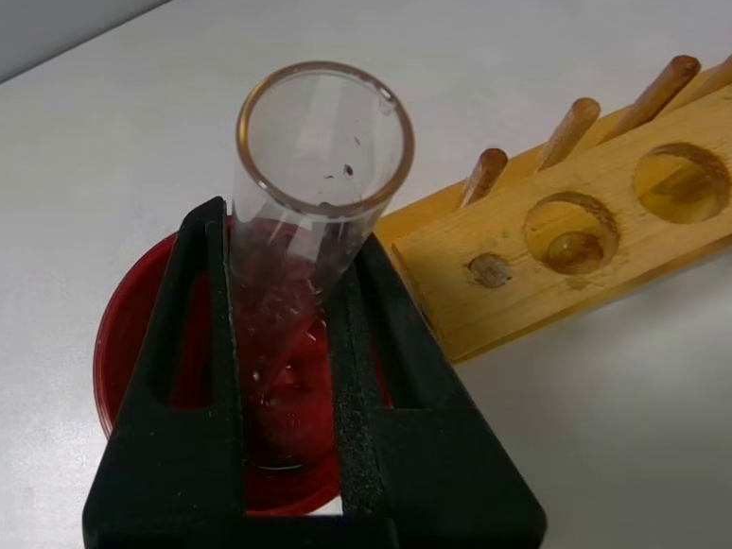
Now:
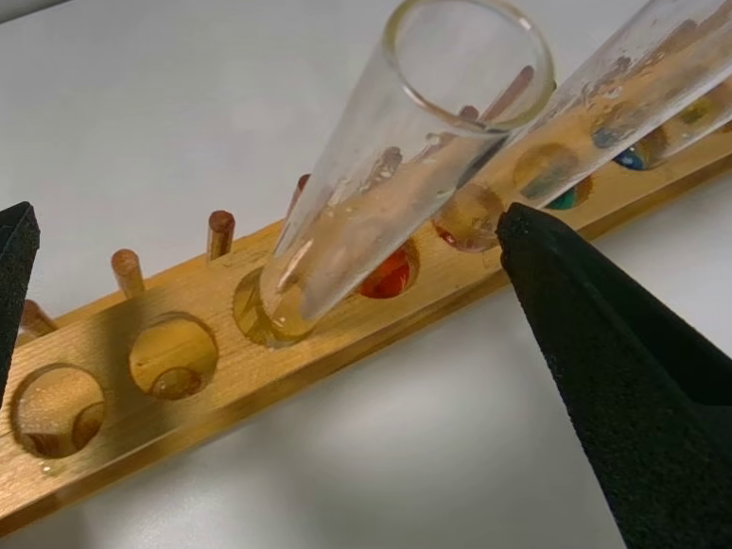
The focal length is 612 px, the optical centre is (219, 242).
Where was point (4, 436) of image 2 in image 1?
[523, 255]
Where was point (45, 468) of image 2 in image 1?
[568, 282]
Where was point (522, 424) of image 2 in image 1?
out of view
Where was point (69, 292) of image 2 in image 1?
[437, 170]
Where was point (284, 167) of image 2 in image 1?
[652, 38]
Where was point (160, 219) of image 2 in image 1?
[521, 98]
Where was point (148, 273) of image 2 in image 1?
[515, 150]
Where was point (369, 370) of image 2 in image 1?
out of view
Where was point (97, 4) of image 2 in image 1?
out of view
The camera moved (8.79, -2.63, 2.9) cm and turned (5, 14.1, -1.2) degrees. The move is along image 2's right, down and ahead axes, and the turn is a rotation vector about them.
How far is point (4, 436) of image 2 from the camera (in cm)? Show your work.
In image 1: (523, 255)
Lens distortion: small
Corrected for the turn = (523, 255) rotated by (-5, -14.1, 1.2) degrees = (353, 310)
Parallax in x = 353 - 4 = 349 px
Pixels from centre = 353 - 219 = 134 px
Depth = (focal length * move right - pixels from centre * move ahead) / parallax = (612 * 8.79 - 134 * 2.9) / 349 = (5379.48 - 388.6) / 349 = 4990.88 / 349 = 14.3 cm
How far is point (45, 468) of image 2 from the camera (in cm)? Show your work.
In image 1: (568, 282)
Lens distortion: small
Corrected for the turn = (568, 282) rotated by (-5, -14.1, 1.2) degrees = (391, 335)
Parallax in x = 391 - 45 = 346 px
Pixels from centre = 391 - 219 = 172 px
Depth = (focal length * move right - pixels from centre * move ahead) / parallax = (612 * 8.79 - 172 * 2.9) / 346 = (5379.48 - 498.8) / 346 = 4880.68 / 346 = 14.1 cm
